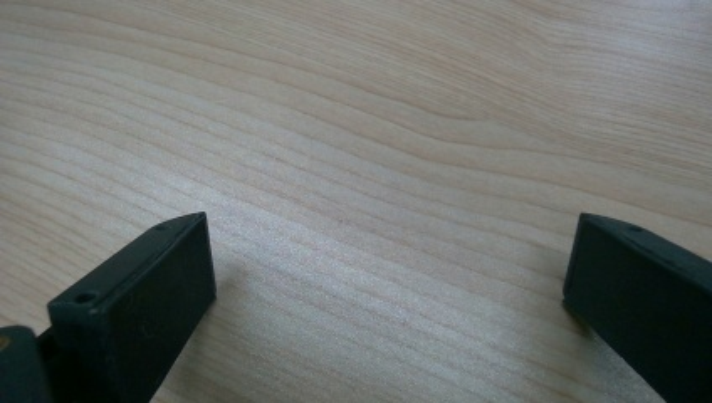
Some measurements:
Query: The spot at pixel (424, 39) vs the spot at pixel (481, 304): is the first one farther from the camera? (yes/no)
Result: yes
Query: What is the distance between the camera and the spot at pixel (652, 329) in millimetres?
Result: approximately 70 mm
Query: the camera and the table seen at (378, 101) more than 300 mm apart? (yes/no)
Result: no
Query: How far from the camera would you say the spot at pixel (581, 51) is in millimetres?
Result: approximately 146 mm
Query: which one is more distant the spot at pixel (417, 52) or the spot at pixel (341, 313)
Result: the spot at pixel (417, 52)
